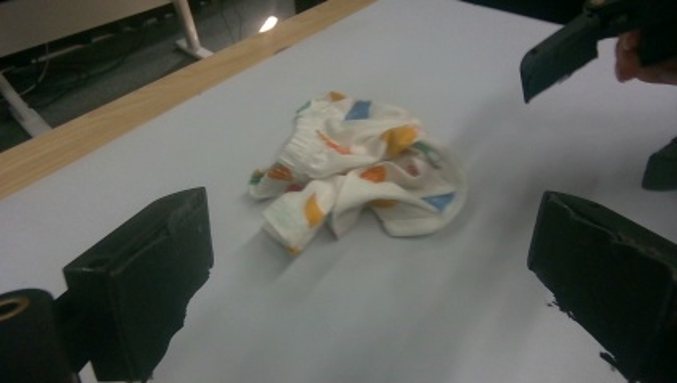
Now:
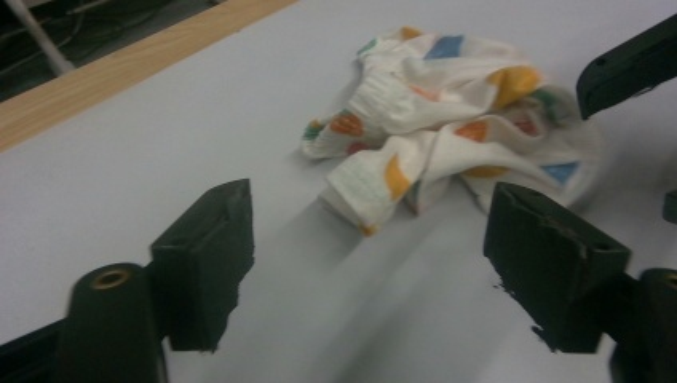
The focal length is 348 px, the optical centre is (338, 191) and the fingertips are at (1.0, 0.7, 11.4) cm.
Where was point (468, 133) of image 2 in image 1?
[371, 175]
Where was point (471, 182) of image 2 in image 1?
[378, 211]
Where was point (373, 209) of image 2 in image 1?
[295, 235]
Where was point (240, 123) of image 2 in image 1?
[199, 172]
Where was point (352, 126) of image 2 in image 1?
[283, 174]
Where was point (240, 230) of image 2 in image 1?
[188, 245]
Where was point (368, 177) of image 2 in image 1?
[291, 211]
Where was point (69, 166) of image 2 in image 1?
[53, 213]
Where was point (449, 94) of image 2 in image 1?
[357, 147]
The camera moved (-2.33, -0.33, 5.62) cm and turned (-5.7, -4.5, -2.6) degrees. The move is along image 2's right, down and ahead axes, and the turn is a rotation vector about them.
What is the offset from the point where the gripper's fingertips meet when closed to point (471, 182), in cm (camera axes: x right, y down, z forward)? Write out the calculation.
In image 1: (378, 211)
Lens distortion: small
Without the rotation = (378, 211) rotated by (5.7, 4.5, 2.6) degrees = (406, 179)
Shift in x = 406 - 471 = -65 px
Pixels from centre = 406 - 338 = 68 px
Depth = (focal length · move right - pixels from centre · move ahead) / shift = (348 · (-2.33) - 68 · 5.62) / (-65) = (-810.84 - 382.16) / (-65) = -1193 / (-65) = 18.4 cm
Right of the camera = (x - centre x) · depth / focal length = (471 - 338) · 18.4 / 348 = 7.0 cm
Down from the camera = (y - centre y) · depth / focal length = (182 - 191) · 18.4 / 348 = -0.5 cm
From the fingertips = (right, down, depth) - fingertips = (7.0, -0.5, 18.4) - (1.0, 0.7, 11.4) = (6.0, -1.2, 7.0) cm
Is that point where the fingertips would close? no
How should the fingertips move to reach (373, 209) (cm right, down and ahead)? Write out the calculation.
In image 1: (295, 235)
Lens distortion: small
Without the rotation = (295, 235) rotated by (5.7, 4.5, 2.6) degrees = (322, 199)
Shift in x = 322 - 373 = -51 px
Pixels from centre = 322 - 338 = -16 px
Depth = (focal length · move right - pixels from centre · move ahead) / shift = (348 · (-2.33) - (-16) · 5.62) / (-51) = (-810.84 - (-89.92)) / (-51) = -720.92 / (-51) = 14.1 cm
Right of the camera = (x - centre x) · depth / focal length = (373 - 338) · 14.1 / 348 = 1.4 cm
Down from the camera = (y - centre y) · depth / focal length = (209 - 191) · 14.1 / 348 = 0.7 cm
From the fingertips = (right, down, depth) - fingertips = (1.4, 0.7, 14.1) - (1.0, 0.7, 11.4) = (0.4, 0.0, 2.7) cm
Is that point where the fingertips would close? no
